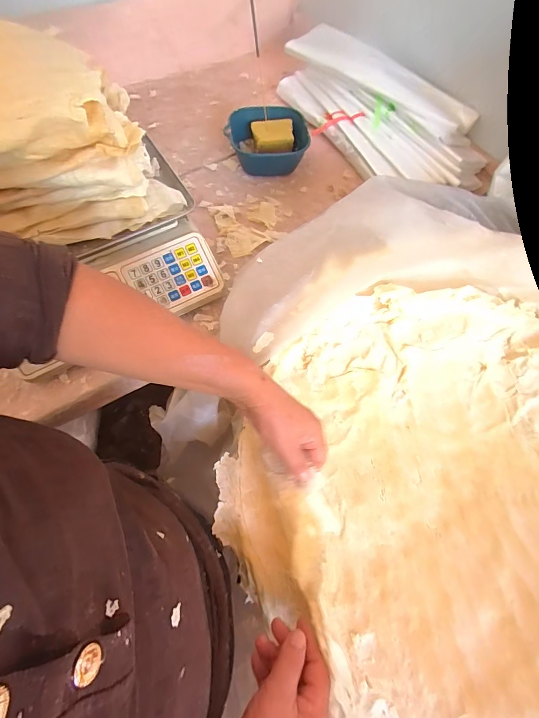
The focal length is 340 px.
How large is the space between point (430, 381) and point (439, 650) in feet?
0.967

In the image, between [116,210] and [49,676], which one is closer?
[49,676]

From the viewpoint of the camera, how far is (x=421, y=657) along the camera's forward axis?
33.9 cm

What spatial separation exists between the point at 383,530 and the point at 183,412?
0.284m

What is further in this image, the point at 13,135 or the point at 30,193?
the point at 30,193

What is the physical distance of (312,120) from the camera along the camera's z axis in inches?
27.40

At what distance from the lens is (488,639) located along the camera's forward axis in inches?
13.73

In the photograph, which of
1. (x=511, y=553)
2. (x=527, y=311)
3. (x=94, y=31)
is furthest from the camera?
(x=94, y=31)

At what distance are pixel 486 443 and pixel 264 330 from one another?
32.8 centimetres

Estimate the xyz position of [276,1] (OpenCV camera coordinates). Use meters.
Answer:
(0.015, -0.848, 0.806)

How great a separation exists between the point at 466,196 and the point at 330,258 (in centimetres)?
26.1

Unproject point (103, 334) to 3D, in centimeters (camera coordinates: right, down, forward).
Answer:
(-13.2, -1.9, 26.9)

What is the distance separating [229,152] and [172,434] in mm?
570

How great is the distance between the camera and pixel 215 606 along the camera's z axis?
32.0 cm

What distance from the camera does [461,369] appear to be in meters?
0.472

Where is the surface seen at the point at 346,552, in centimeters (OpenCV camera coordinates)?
(8.7, 21.7, 38.6)

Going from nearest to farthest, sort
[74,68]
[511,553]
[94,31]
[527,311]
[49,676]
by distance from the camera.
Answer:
[49,676] < [74,68] < [511,553] < [527,311] < [94,31]

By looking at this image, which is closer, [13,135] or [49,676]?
[49,676]

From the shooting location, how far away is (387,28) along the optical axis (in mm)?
929

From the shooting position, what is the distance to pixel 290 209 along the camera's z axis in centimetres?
64.1

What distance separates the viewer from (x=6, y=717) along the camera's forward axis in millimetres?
126

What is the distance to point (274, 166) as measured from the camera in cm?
64.5

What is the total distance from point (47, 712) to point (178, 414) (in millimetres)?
327
